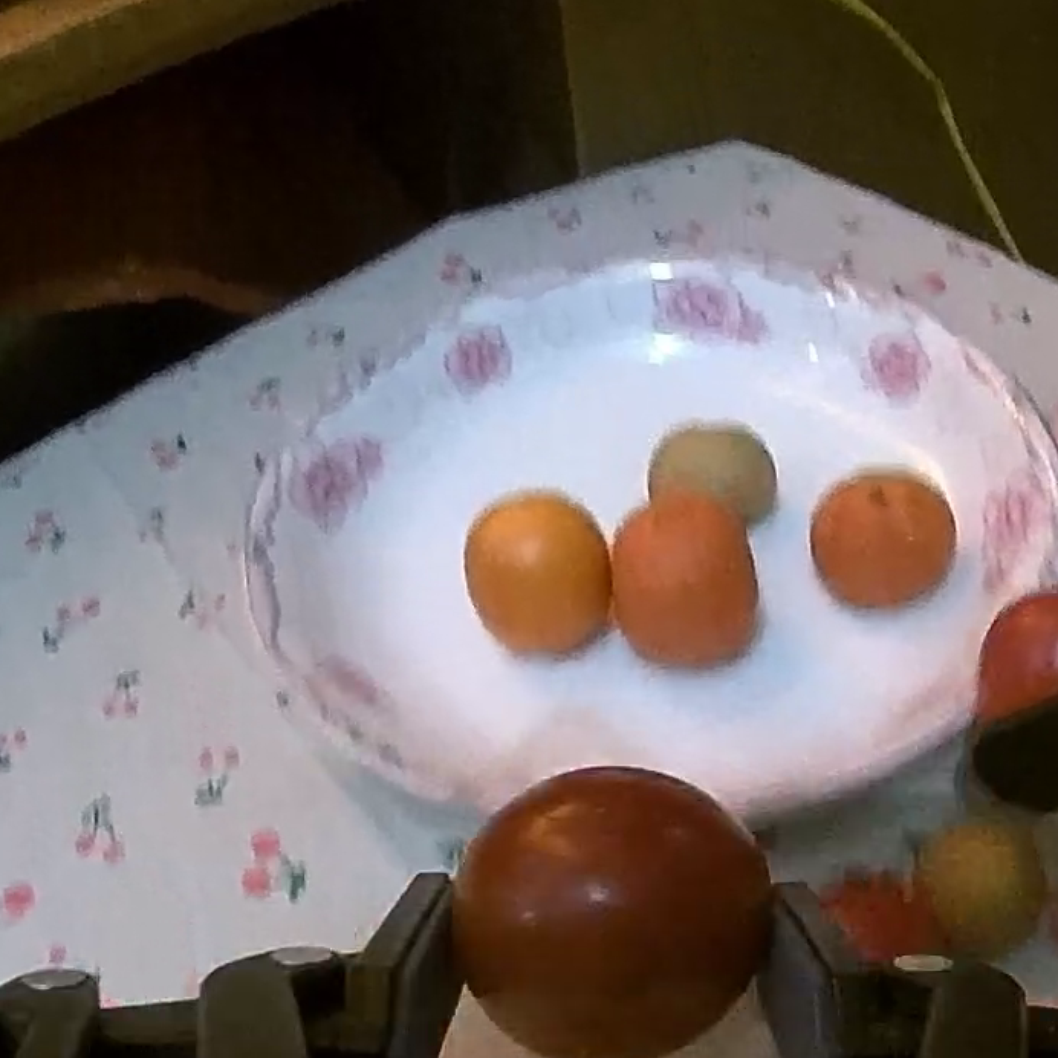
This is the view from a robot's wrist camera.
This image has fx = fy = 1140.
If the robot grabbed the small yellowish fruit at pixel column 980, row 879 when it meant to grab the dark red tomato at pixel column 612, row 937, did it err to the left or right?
Right

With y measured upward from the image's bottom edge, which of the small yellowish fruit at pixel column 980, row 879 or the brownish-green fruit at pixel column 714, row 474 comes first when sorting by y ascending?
The small yellowish fruit

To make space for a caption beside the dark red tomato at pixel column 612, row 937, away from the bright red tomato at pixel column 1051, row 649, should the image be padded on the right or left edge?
Left

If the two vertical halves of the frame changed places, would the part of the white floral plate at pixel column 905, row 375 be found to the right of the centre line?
No

